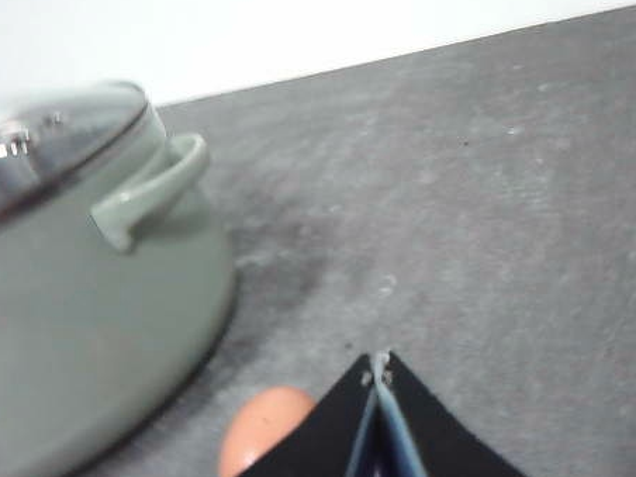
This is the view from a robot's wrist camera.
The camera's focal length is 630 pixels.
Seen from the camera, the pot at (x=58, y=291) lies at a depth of 290 mm.
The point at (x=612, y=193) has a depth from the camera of 379 mm.
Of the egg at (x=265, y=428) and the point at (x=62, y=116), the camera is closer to the egg at (x=265, y=428).
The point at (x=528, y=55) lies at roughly 635 mm from the camera.
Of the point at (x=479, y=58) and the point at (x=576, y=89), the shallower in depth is the point at (x=576, y=89).
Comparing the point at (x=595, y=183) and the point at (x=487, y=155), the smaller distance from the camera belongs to the point at (x=595, y=183).
